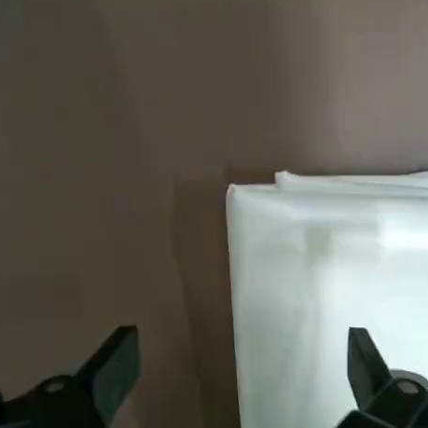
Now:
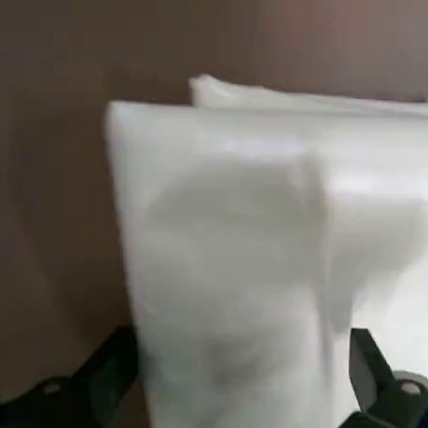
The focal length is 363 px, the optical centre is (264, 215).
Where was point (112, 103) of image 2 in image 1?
[231, 187]
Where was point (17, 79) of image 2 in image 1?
[183, 175]
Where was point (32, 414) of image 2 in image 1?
on the gripper
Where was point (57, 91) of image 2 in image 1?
[202, 180]
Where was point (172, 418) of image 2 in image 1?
[252, 384]
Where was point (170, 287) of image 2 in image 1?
[257, 296]
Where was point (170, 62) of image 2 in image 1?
[261, 159]
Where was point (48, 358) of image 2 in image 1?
[182, 337]
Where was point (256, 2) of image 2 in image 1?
[313, 119]
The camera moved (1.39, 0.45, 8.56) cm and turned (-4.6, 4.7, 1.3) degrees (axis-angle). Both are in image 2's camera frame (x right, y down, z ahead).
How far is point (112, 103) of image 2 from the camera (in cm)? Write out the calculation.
In image 1: (231, 187)
Lens distortion: small
With the camera's turn undone = (231, 187) rotated by (4.6, -4.7, -1.3) degrees = (199, 158)
Disparity in x = 199 - 112 = 87 px
Pixels from centre = 199 - 264 = -65 px
Depth = (focal length * move right - pixels from centre * move ahead) / disparity = (363 * 1.39 - (-65) * 8.56) / 87 = (504.57 - (-556.4)) / 87 = 1060.97 / 87 = 12.2 cm
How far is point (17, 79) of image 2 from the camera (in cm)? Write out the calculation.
In image 1: (183, 175)
Lens distortion: small
With the camera's turn undone = (183, 175) rotated by (4.6, -4.7, -1.3) degrees = (149, 146)
Disparity in x = 149 - 17 = 132 px
Pixels from centre = 149 - 264 = -115 px
Depth = (focal length * move right - pixels from centre * move ahead) / disparity = (363 * 1.39 - (-115) * 8.56) / 132 = (504.57 - (-984.4)) / 132 = 1488.97 / 132 = 11.3 cm
